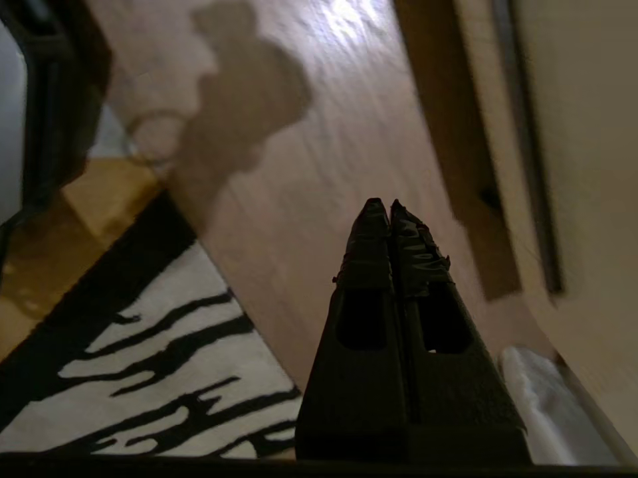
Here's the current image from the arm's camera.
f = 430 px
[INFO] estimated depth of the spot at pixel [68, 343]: 76 centimeters
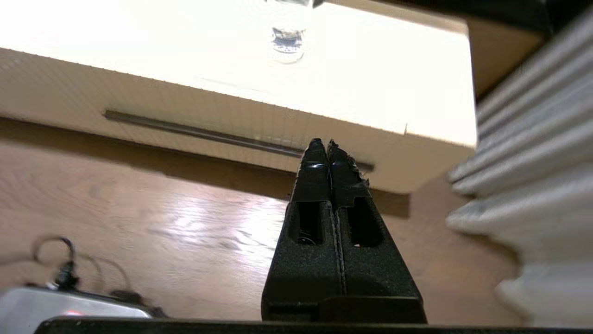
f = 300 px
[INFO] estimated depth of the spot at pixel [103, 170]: 87 centimeters
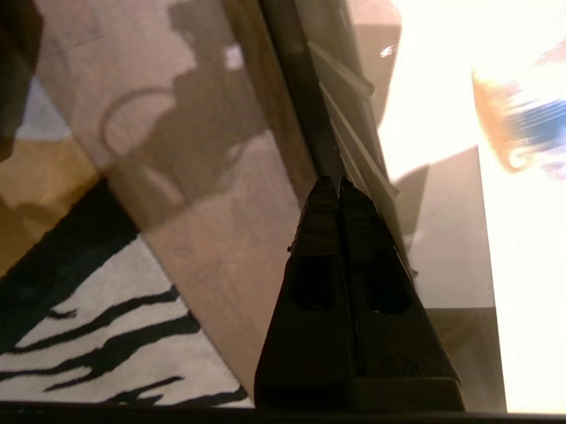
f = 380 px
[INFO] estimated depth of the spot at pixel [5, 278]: 57 centimeters
